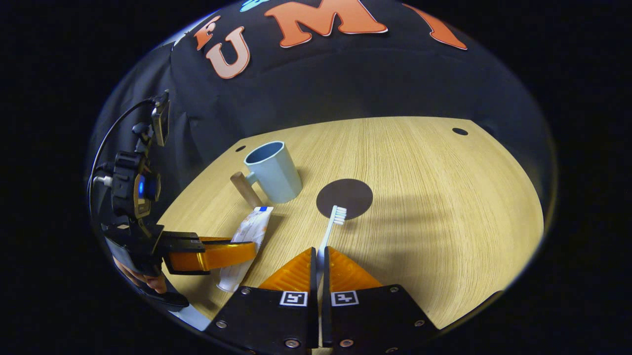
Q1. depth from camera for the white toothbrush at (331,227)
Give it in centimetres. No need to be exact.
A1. 15

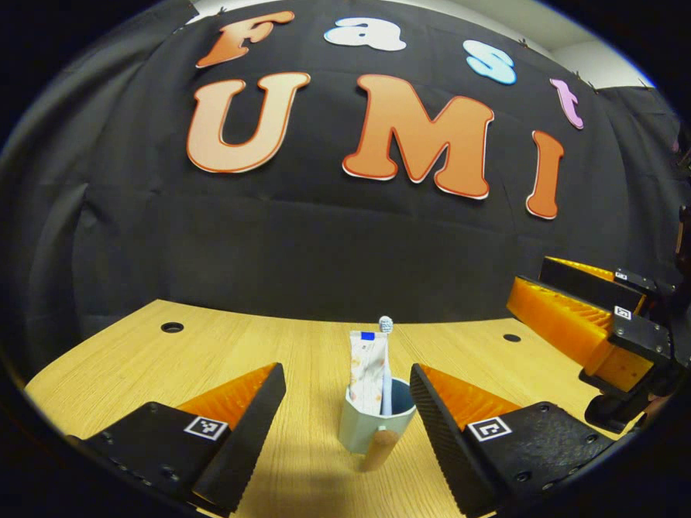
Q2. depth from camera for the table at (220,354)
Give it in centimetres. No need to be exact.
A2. 43

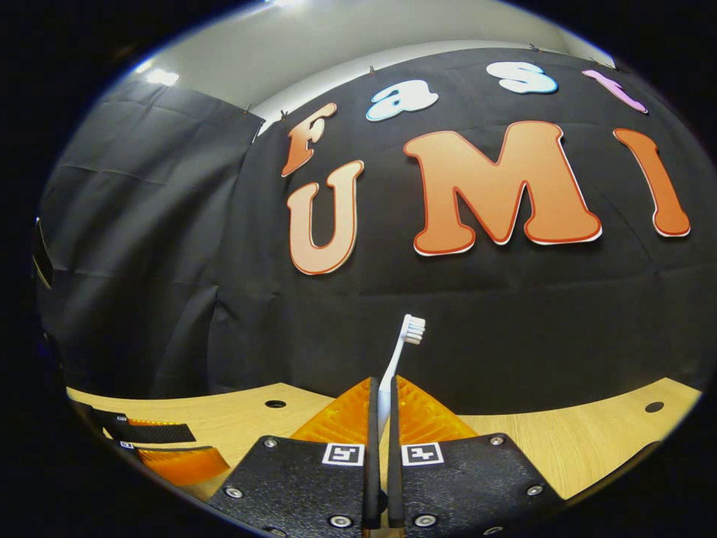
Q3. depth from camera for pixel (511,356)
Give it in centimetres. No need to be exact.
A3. 33

